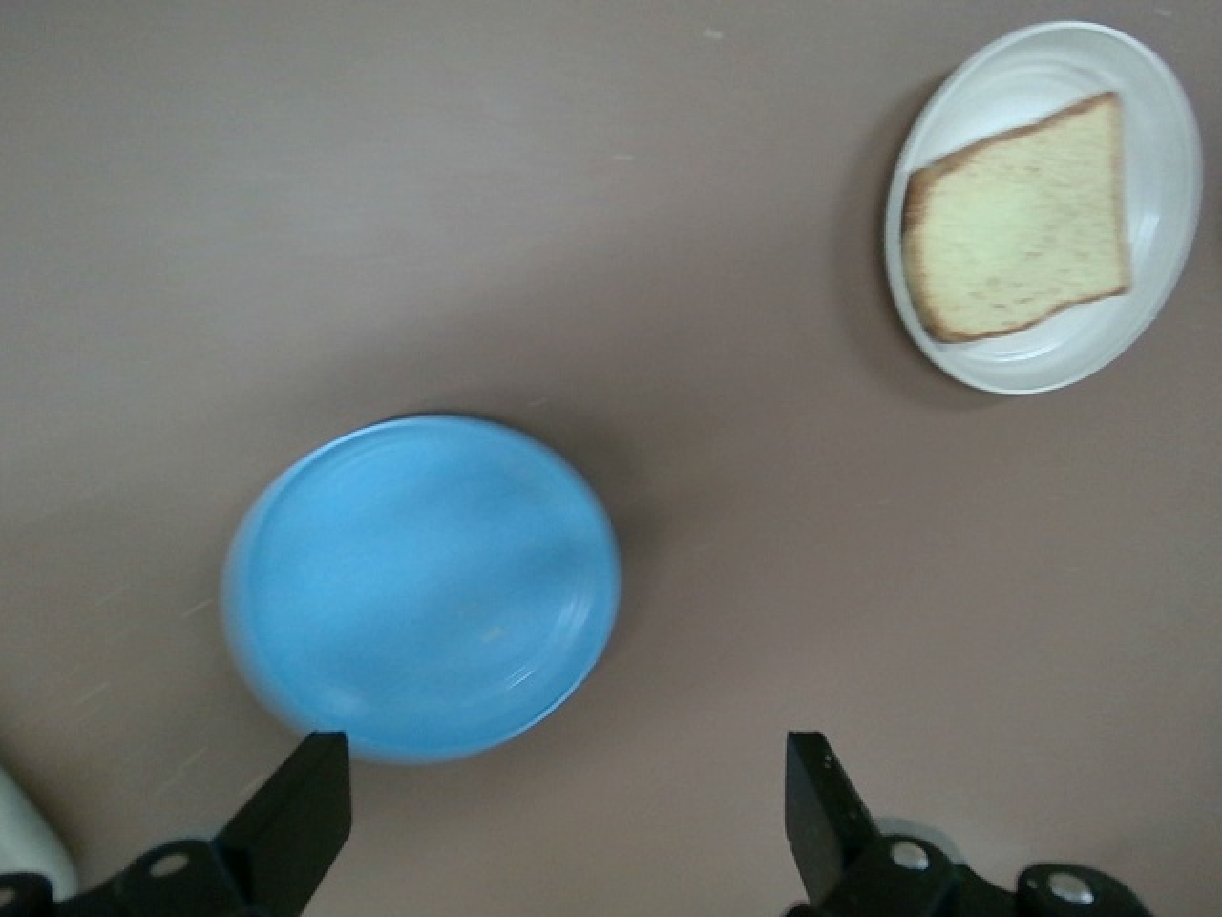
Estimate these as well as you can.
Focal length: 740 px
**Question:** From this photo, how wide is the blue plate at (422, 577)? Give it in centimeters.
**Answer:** Roughly 22.0 centimeters.

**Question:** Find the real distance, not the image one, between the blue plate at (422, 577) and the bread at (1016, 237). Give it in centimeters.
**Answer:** Roughly 38.9 centimeters.

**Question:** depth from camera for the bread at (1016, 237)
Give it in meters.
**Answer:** Roughly 0.423 meters.

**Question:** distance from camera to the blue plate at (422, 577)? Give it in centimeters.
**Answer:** Roughly 41.0 centimeters.

